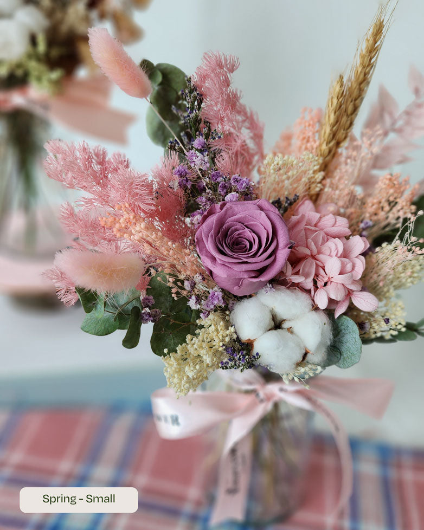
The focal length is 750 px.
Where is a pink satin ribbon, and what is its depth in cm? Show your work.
Pixel: (252, 412)
Opposite edges: (162, 437), (387, 404)
Size in the image = sqrt((387 - 162)**2 + (437 - 404)**2) = 227 px
Real size ~ 12.9 cm
Depth = focal length * real size / size in the image = 750 * 12.9 / 227 = 42.6 cm
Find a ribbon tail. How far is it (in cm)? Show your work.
Pixel: (341, 451)
Opposite edges: (311, 395), (348, 499)
Size in the image = sqrt((348 - 311)**2 + (499 - 395)**2) = 110 px
Real size ~ 6.5 cm
Depth = focal length * real size / size in the image = 750 * 6.5 / 110 = 44.3 cm
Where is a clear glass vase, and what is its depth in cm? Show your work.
Pixel: (272, 462)
Opposite edges: (263, 527), (278, 376)
Size in the image = sqrt((278 - 263)**2 + (527 - 376)**2) = 152 px
Real size ~ 9.4 cm
Depth = focal length * real size / size in the image = 750 * 9.4 / 152 = 46.4 cm
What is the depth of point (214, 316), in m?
0.346
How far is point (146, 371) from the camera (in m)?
0.593
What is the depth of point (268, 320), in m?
0.342
